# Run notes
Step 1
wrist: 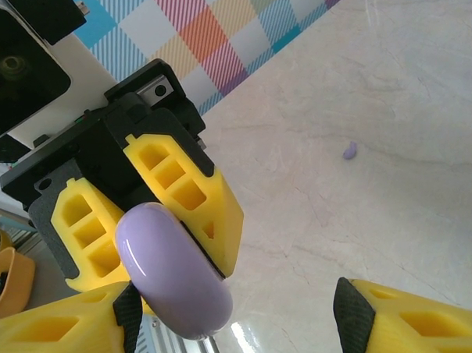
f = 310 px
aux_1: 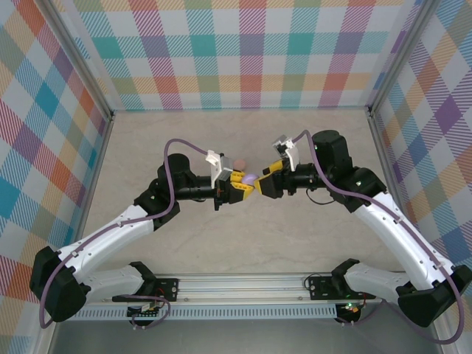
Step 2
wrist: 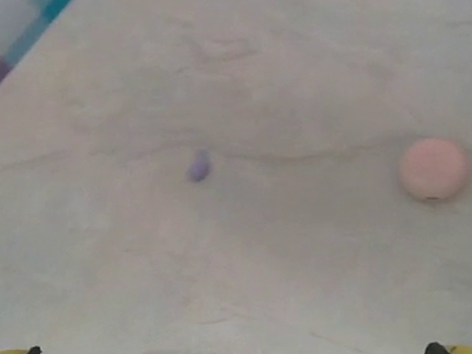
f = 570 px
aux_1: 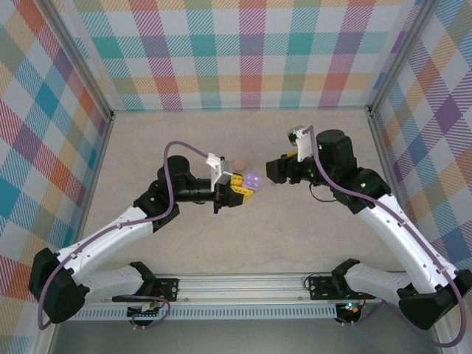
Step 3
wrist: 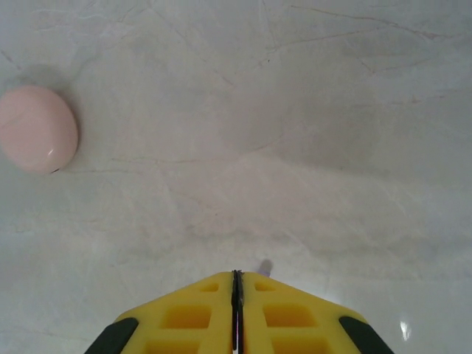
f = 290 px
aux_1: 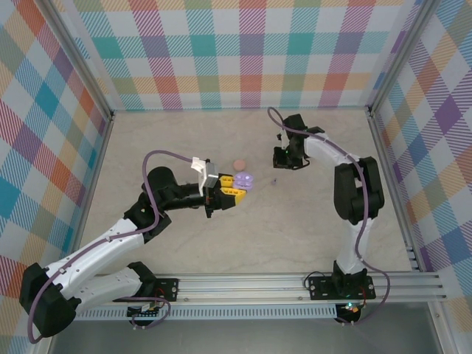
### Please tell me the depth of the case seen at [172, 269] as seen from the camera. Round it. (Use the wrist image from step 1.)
approx. 0.09 m

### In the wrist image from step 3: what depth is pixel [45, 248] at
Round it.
approx. 0.20 m

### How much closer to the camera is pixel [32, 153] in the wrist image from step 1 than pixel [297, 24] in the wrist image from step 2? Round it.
0.44 m

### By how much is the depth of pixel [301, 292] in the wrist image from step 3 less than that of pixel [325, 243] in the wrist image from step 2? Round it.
0.37 m

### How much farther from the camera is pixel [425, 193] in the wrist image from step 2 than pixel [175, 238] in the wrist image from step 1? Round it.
0.33 m

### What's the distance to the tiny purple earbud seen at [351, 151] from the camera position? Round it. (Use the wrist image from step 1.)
approx. 0.48 m

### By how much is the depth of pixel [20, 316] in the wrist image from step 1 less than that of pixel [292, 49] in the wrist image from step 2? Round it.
0.49 m

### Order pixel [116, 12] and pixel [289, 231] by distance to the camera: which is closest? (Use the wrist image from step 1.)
pixel [289, 231]

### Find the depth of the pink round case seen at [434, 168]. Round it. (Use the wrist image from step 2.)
approx. 0.42 m

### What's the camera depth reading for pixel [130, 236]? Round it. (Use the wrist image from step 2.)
approx. 0.52 m

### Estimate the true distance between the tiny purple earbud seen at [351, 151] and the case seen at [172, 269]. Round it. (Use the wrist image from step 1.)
approx. 0.44 m

